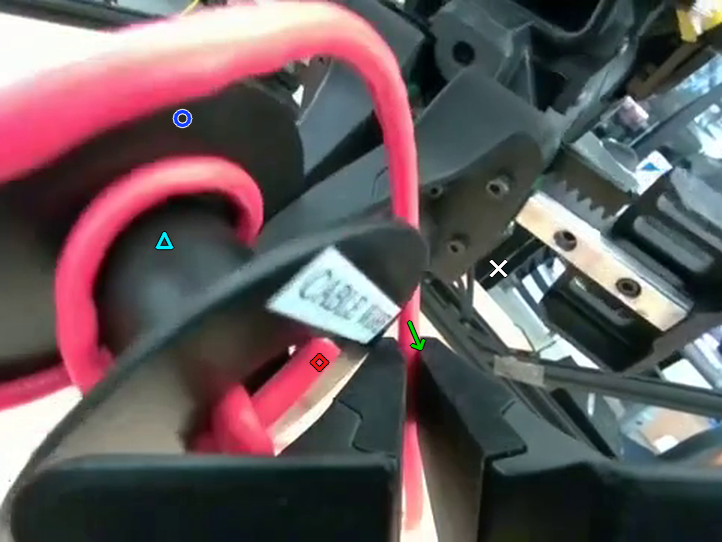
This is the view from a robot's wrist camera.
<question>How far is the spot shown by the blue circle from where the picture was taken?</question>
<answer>2.6 inches</answer>
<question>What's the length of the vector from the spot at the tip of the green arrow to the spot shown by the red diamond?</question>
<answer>1.2 inches</answer>
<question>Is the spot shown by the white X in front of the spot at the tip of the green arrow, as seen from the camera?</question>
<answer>no</answer>
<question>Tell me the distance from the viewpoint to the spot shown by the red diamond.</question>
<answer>2.8 inches</answer>
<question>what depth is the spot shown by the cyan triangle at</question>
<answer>2.7 inches</answer>
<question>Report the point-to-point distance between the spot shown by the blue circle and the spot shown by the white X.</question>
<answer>36.5 inches</answer>
